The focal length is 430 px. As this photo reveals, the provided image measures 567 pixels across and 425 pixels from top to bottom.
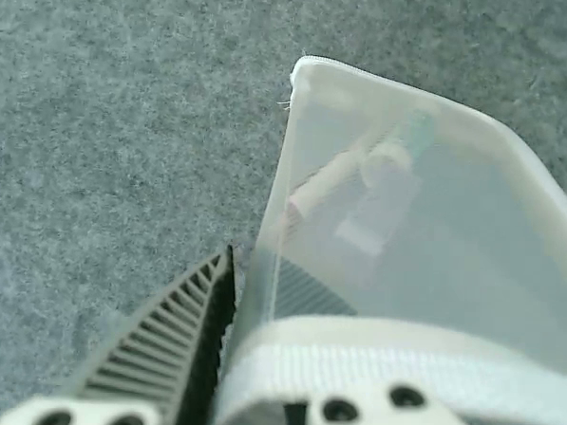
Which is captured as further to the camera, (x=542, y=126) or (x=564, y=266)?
(x=542, y=126)

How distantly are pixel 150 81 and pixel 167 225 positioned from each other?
76 millimetres

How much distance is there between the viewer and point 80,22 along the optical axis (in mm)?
218

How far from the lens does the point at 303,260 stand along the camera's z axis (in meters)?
0.17

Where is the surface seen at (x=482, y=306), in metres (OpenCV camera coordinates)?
(0.081, 0.038, 0.178)

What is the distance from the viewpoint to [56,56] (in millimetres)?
217

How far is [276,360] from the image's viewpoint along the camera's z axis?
0.223ft

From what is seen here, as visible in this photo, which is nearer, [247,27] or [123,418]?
[123,418]

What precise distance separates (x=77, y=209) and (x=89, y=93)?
60 mm

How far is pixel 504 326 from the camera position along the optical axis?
178 millimetres

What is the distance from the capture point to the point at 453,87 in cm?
24.5

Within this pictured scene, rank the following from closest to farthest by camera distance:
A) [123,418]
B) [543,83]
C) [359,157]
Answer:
[123,418] < [359,157] < [543,83]

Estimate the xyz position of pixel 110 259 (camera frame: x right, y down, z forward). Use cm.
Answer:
(-9.1, 2.5, 22.6)

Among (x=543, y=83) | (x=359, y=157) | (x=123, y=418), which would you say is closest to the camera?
(x=123, y=418)

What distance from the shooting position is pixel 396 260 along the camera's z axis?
0.574 ft

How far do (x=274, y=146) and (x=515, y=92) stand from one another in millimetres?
143

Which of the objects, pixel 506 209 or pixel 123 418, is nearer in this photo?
pixel 123 418

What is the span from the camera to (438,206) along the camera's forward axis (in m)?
0.18

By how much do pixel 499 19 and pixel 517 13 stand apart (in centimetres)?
1.1

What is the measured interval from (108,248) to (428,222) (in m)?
0.16

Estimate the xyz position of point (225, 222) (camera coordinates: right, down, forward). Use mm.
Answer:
(-31, 5, 230)

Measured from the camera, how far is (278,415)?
63 millimetres

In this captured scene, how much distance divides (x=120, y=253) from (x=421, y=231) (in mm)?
152
